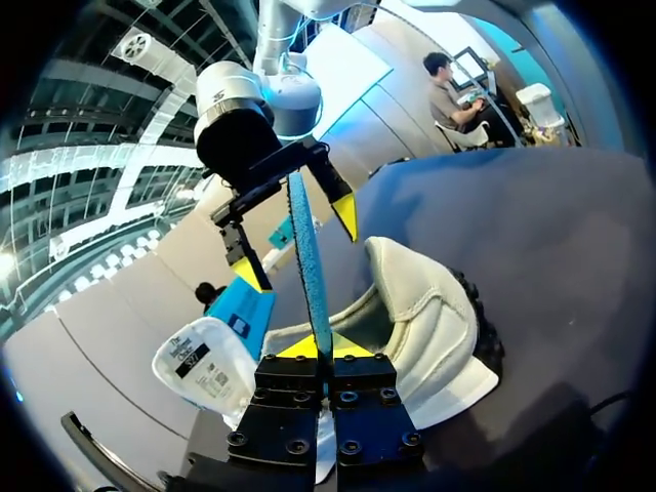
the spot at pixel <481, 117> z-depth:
111.8cm
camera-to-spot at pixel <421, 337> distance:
9.5cm
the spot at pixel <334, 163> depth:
209.8cm
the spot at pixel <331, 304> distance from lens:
36.9cm
